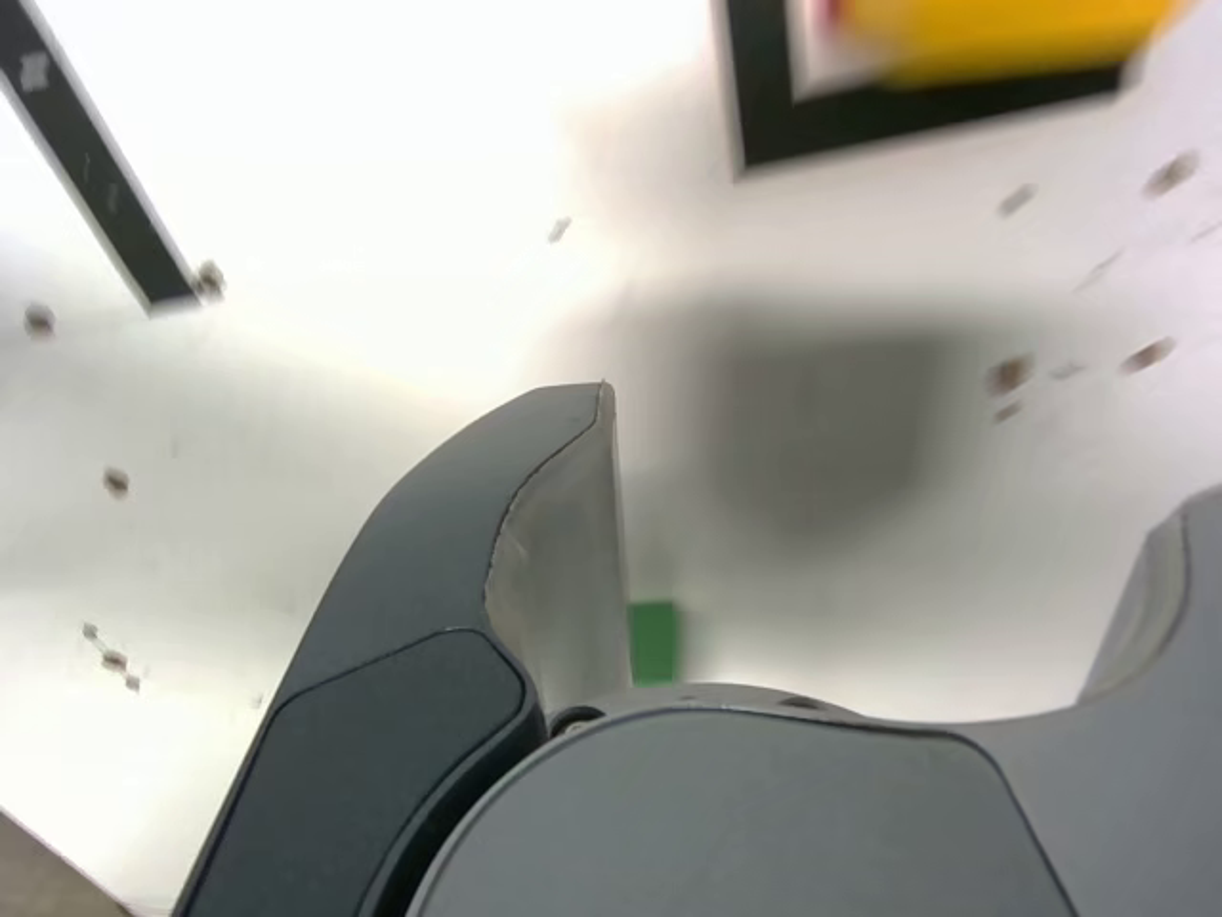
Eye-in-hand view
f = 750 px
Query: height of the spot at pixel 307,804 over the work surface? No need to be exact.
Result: roughly 180 millimeters
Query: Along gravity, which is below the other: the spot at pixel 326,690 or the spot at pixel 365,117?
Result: the spot at pixel 365,117
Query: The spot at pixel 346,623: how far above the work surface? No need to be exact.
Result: roughly 160 millimeters
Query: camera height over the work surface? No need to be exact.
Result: roughly 211 millimeters
